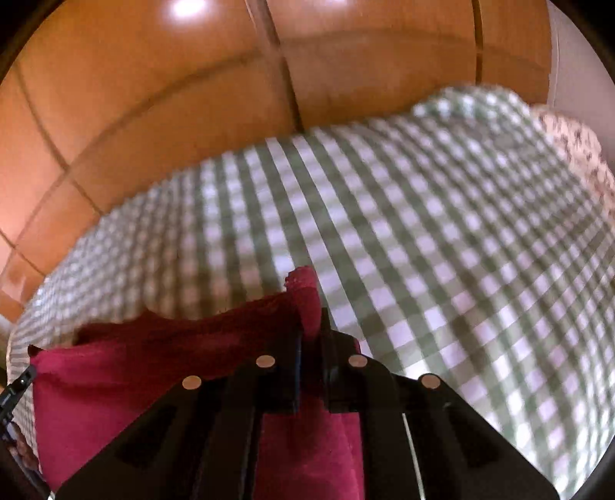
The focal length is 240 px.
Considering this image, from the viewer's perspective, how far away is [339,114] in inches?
13.23

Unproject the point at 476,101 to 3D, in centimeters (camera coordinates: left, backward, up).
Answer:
(-26.3, -23.2, 24.4)

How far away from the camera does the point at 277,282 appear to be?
186mm

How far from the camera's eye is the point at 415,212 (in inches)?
7.77

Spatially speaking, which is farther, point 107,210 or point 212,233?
point 107,210

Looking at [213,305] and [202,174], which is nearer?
[213,305]

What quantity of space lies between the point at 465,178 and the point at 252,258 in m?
0.238

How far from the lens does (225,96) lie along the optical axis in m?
0.277

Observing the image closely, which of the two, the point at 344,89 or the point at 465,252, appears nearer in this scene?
the point at 465,252

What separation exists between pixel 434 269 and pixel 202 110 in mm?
365

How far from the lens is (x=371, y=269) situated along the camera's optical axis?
0.175 metres

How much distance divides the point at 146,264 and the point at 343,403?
259 millimetres

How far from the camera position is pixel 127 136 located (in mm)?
262

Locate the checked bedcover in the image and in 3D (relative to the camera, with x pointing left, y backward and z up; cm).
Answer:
(423, 231), at (-10.1, -18.7, 2.5)

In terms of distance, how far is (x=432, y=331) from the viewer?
0.450ft

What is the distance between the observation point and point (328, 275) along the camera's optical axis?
17.8 centimetres

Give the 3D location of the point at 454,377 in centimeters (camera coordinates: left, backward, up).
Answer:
(-9.2, -11.3, -7.3)

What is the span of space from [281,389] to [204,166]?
30.4cm
